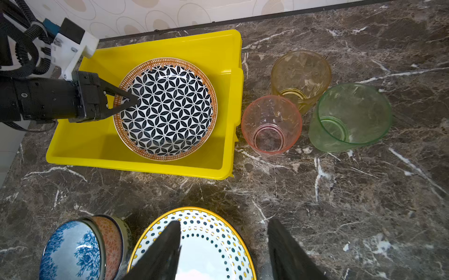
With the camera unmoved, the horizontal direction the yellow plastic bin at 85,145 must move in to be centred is right.
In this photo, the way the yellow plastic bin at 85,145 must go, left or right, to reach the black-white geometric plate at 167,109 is right.
